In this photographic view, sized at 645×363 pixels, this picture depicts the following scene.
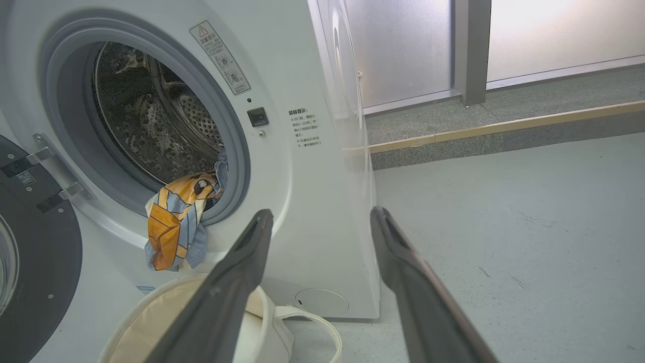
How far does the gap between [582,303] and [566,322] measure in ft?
0.211

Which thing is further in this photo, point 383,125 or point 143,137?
point 383,125

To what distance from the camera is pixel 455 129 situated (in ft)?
3.076

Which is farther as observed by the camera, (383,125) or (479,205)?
(383,125)

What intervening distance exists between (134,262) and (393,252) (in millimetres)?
658

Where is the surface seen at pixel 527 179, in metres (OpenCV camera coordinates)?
(0.686, -0.005, 0.801)

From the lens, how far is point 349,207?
35.1 cm

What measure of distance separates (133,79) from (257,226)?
2.020ft

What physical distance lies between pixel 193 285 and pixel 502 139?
1105mm

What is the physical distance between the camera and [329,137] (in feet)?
0.974

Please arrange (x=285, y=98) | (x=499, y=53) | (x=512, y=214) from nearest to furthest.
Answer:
(x=285, y=98) → (x=512, y=214) → (x=499, y=53)

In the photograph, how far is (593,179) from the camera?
2.373 ft

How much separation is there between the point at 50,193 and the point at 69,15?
0.988ft

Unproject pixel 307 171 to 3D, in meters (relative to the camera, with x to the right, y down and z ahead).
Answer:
(-0.019, -0.012, 0.329)

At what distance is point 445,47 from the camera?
1104mm

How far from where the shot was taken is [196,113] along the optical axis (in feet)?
2.335

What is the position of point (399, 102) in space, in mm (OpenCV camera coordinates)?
(387, -389, 1220)

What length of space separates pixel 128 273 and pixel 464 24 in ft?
4.570

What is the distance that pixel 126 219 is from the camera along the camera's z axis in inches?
19.10

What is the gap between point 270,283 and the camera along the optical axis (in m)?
0.491

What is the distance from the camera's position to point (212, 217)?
43.9 centimetres

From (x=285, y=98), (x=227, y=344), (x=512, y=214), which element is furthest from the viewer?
(x=512, y=214)

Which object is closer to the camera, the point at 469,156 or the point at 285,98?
the point at 285,98
